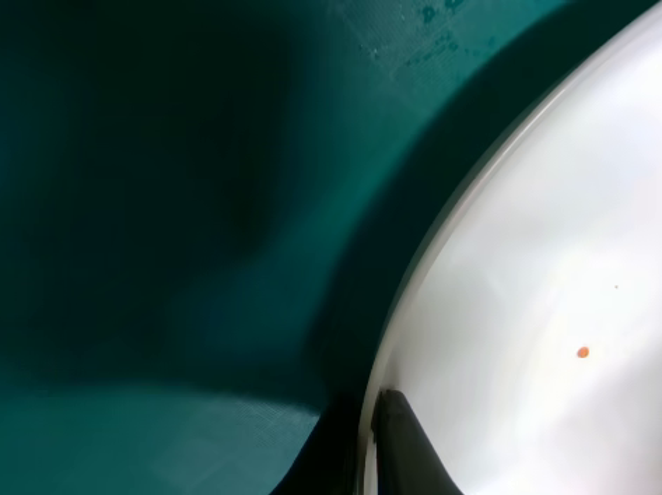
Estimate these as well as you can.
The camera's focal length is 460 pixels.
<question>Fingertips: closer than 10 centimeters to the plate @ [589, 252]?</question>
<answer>Yep</answer>
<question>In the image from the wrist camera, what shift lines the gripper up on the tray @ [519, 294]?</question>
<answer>3.2 centimeters right; 2.4 centimeters up</answer>
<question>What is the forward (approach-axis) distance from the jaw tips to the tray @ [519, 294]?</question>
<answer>0.8 centimeters</answer>
